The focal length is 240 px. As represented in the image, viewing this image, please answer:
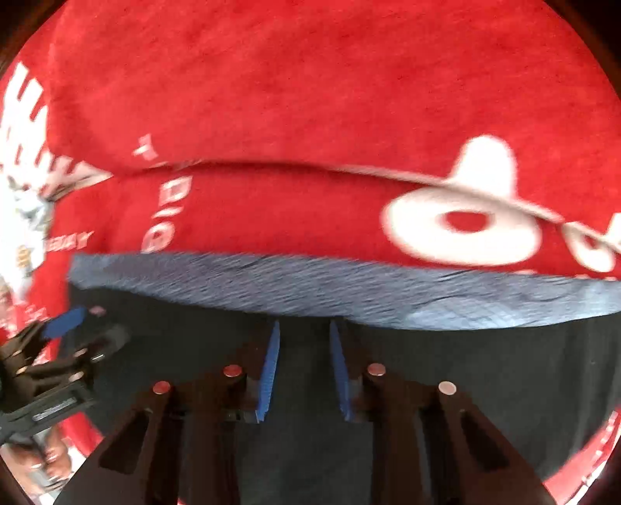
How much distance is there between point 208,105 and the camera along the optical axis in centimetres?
11.0

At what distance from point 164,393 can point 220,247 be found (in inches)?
4.18

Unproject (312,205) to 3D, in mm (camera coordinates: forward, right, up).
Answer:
(147, 4, 36)

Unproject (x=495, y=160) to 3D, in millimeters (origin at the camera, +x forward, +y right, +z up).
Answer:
(89, 102, 56)

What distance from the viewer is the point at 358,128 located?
0.355 ft

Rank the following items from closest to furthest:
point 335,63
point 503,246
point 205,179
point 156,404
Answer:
1. point 156,404
2. point 335,63
3. point 503,246
4. point 205,179

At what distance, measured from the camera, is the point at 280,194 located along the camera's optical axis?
0.15m

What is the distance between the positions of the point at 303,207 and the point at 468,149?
0.11m

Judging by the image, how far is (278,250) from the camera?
144 millimetres

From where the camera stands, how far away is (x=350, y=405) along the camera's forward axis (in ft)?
0.24

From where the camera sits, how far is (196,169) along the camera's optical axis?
18.3cm

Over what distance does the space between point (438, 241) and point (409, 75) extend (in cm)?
9.1

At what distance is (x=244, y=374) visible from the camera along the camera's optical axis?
81 millimetres

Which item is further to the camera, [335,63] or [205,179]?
[205,179]

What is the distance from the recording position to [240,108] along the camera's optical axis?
4.35 inches

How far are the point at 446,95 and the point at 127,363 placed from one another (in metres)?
0.26

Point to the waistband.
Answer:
[311, 288]

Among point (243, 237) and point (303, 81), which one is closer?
point (303, 81)
